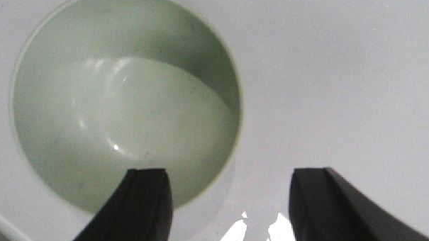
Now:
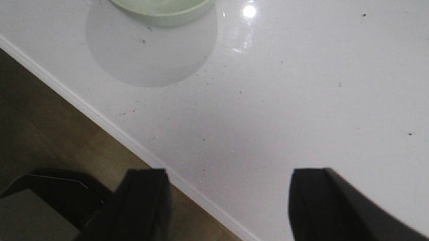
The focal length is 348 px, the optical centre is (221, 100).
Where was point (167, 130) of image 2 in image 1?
out of view
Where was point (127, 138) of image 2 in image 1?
out of view
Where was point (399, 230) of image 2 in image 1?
on the gripper
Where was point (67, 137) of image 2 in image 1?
hidden
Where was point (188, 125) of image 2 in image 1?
out of view
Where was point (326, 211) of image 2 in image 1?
on the gripper
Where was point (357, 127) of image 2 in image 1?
out of view
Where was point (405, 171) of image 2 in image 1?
out of view
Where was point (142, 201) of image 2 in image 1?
on the gripper
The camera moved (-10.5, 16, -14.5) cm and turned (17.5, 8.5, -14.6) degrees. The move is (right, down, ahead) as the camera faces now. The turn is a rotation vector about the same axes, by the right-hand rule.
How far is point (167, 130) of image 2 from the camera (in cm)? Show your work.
Match in image 1: out of view, so can't triangulate
Depth by eye ≈ 33.8 cm
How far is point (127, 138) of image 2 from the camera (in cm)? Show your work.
Match in image 1: out of view, so can't triangulate
Depth by eye ≈ 33.3 cm
